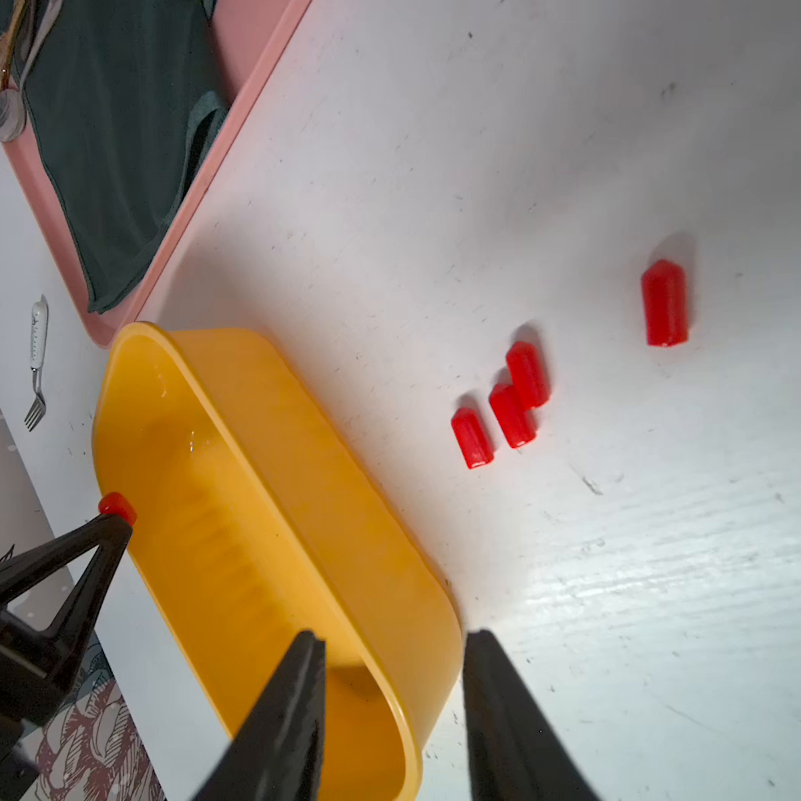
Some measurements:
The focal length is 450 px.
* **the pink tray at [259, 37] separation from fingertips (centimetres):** 24.7
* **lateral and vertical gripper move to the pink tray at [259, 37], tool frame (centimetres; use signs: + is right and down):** [-6.1, -13.5]
